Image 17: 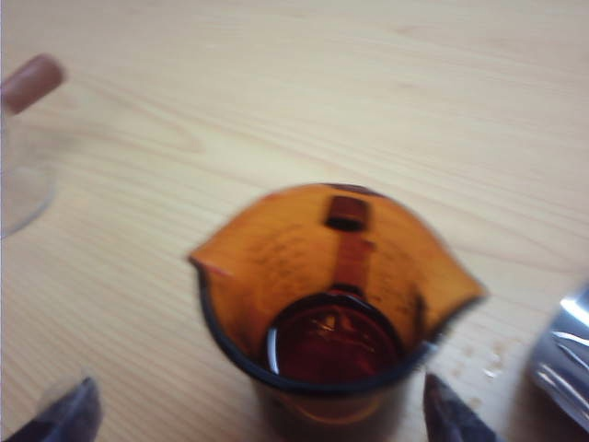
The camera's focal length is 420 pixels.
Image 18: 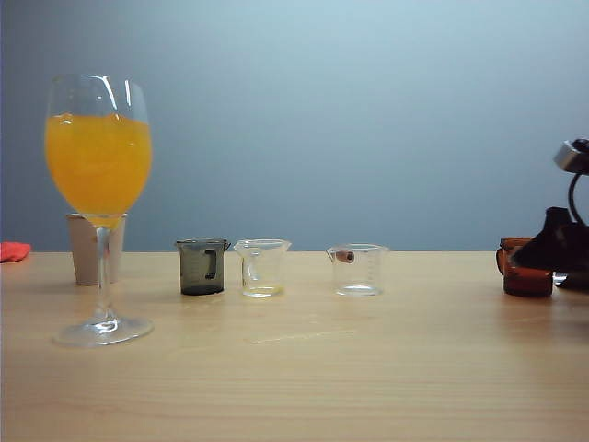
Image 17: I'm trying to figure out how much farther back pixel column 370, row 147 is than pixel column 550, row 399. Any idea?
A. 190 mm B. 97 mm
B.
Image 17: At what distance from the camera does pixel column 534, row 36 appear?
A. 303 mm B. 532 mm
A.
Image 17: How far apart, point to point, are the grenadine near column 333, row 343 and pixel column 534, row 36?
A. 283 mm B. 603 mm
A.
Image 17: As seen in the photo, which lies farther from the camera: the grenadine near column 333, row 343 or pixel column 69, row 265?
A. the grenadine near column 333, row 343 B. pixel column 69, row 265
B.
